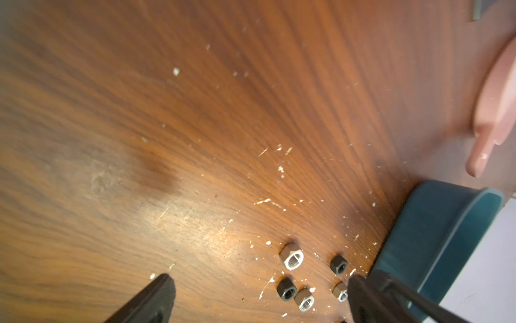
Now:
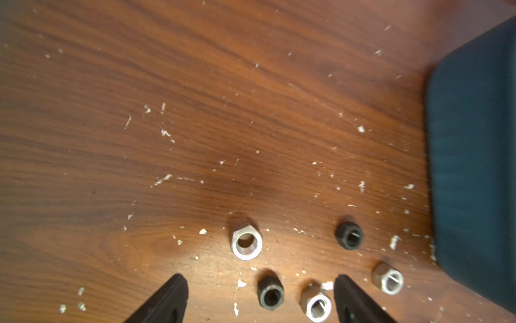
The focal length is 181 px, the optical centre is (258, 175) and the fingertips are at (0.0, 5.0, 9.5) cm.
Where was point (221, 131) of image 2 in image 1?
[311, 180]
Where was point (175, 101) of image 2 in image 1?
[297, 149]
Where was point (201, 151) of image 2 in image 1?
[294, 189]
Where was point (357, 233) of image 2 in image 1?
[344, 266]
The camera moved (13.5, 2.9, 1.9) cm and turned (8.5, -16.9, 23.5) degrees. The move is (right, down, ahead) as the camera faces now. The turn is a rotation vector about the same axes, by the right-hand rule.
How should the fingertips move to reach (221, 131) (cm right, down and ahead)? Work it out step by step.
Match in image 1: (311, 180)
Lens distortion: small
Corrected for the turn = (311, 180) rotated by (-8.5, 16.9, -23.5) degrees = (379, 172)
Shift in x = 379 - 221 = 158 px
Pixels from centre = 379 - 258 = 121 px
Depth = (focal length * move right - pixels from centre * move ahead) / shift = (181 * 13.5 - 121 * 1.9) / 158 = (2443.5 - 229.9) / 158 = 2213.6 / 158 = 14.0 cm
Right of the camera ~ -2.8 cm
Down from the camera ~ -3.2 cm
Offset = (right, down, depth) - fingertips = (-2.8, -3.2, 14.0) - (0.0, 5.0, 9.5) = (-2.8, -8.2, 4.5) cm
If I closed now, would that point be between the fingertips? no
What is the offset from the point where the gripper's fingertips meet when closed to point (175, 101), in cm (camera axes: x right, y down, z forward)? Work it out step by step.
Match in image 1: (297, 149)
Lens distortion: small
Corrected for the turn = (297, 149) rotated by (-8.5, 16.9, -23.5) degrees = (346, 148)
Shift in x = 346 - 175 = 171 px
Pixels from centre = 346 - 258 = 88 px
Depth = (focal length * move right - pixels from centre * move ahead) / shift = (181 * 13.5 - 88 * 1.9) / 171 = (2443.5 - 167.2) / 171 = 2276.3 / 171 = 13.3 cm
Right of the camera ~ -6.1 cm
Down from the camera ~ -5.1 cm
Offset = (right, down, depth) - fingertips = (-6.1, -5.1, 13.3) - (0.0, 5.0, 9.5) = (-6.1, -10.1, 3.8) cm
If I closed now, would that point be between the fingertips? no
